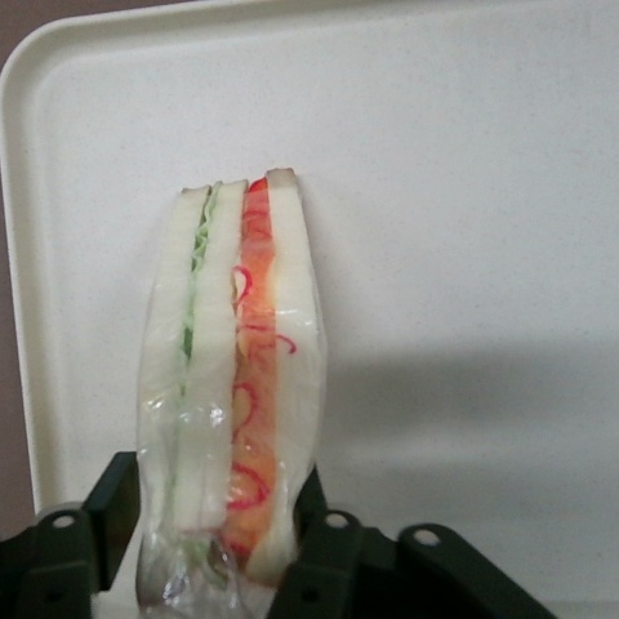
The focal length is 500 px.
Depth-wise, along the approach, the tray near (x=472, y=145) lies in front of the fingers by 4.8 cm.
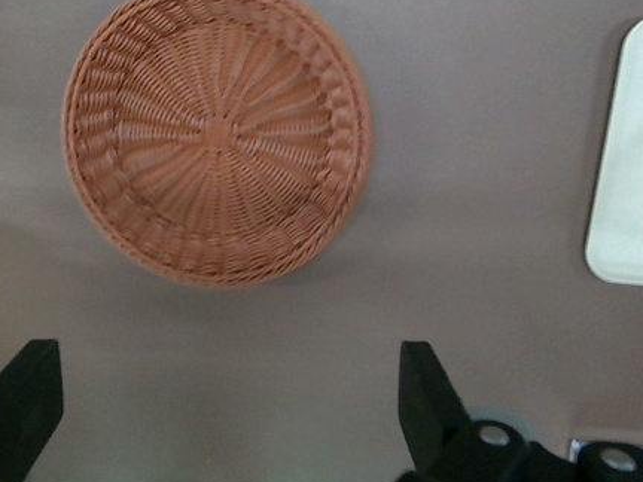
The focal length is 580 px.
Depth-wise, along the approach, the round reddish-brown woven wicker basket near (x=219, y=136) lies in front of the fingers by 42.7 cm.
